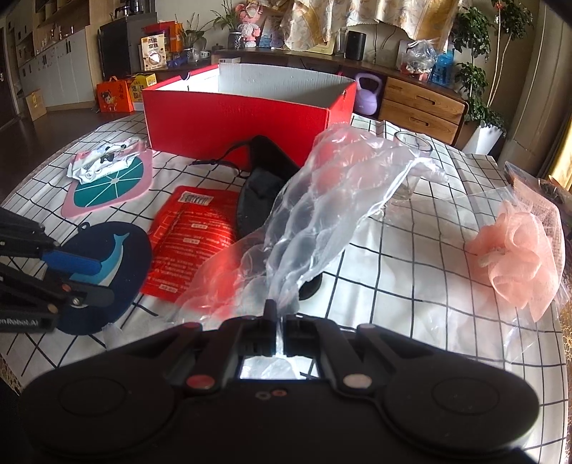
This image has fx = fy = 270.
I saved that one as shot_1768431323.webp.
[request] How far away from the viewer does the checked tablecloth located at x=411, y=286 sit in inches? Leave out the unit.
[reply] 9.2
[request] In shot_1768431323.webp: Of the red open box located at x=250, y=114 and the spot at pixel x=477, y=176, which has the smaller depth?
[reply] red open box located at x=250, y=114
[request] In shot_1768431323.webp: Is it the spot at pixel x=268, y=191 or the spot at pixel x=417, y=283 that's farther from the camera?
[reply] spot at pixel x=268, y=191
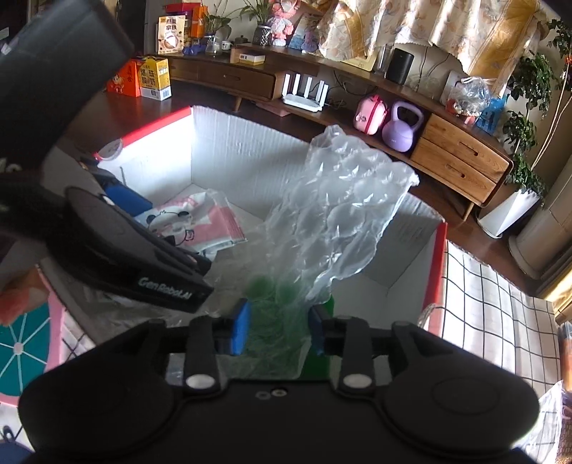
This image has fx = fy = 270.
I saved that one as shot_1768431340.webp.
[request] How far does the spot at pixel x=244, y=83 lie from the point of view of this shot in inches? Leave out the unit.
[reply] 54.2
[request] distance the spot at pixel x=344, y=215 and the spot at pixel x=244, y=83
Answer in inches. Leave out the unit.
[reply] 60.5
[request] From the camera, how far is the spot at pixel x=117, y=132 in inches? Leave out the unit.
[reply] 51.2
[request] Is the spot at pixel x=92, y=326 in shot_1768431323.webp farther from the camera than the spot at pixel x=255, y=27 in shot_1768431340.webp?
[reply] no
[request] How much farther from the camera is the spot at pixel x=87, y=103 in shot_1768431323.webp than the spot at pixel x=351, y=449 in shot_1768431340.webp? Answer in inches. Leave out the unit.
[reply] 79.3
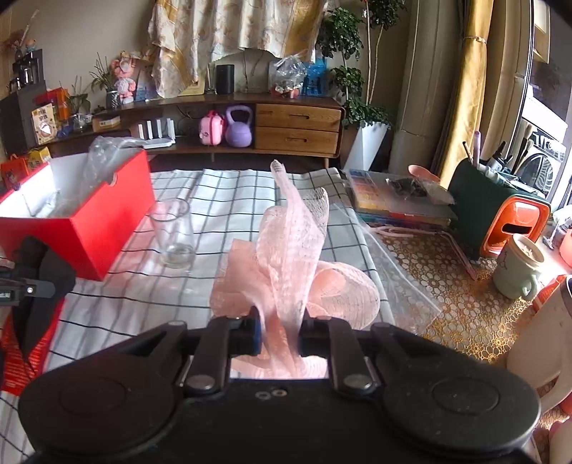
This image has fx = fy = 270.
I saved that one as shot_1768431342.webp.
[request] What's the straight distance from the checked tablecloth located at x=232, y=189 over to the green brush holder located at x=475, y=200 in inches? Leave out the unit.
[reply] 17.3
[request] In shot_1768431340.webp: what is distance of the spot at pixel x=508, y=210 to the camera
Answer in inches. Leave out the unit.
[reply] 42.0
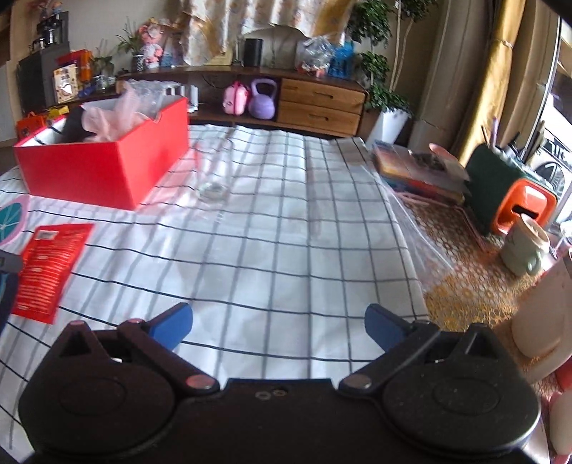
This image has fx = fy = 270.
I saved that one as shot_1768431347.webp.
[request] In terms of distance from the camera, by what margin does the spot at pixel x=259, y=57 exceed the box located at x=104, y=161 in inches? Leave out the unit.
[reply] 47.5
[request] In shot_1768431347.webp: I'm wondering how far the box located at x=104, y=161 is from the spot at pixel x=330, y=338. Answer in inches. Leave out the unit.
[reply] 13.0
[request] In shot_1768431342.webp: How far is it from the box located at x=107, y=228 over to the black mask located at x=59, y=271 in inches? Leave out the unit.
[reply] 4.2
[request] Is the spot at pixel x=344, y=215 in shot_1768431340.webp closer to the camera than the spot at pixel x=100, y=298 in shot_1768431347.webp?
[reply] yes
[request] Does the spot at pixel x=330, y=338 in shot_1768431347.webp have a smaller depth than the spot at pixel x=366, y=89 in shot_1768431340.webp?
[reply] yes
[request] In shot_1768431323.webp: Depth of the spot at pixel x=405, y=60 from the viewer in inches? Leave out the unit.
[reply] 48.1
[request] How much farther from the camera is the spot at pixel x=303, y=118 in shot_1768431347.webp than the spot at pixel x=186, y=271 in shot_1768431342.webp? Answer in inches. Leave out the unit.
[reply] 46.0
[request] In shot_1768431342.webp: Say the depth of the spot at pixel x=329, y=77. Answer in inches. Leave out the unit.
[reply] 59.6
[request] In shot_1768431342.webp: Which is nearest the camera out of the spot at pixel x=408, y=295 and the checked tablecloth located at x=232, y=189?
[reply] spot at pixel x=408, y=295
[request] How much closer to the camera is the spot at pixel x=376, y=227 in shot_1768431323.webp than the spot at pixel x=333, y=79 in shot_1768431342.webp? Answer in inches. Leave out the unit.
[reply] 46.0
